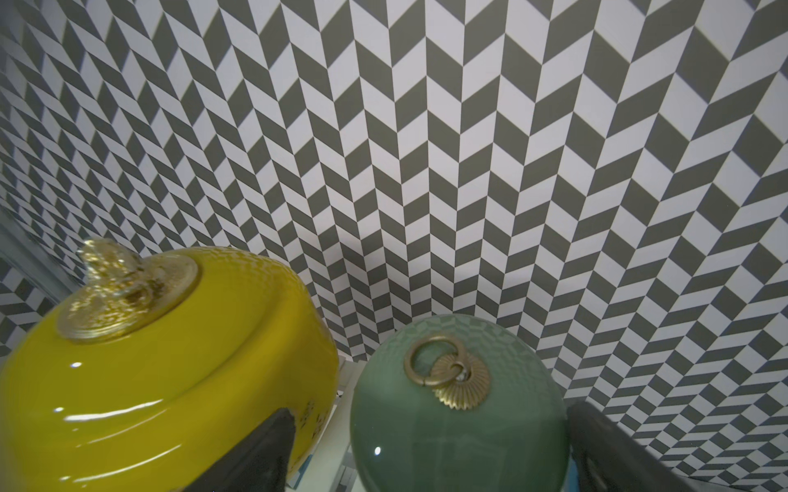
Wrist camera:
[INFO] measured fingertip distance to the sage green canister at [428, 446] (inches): 0.6
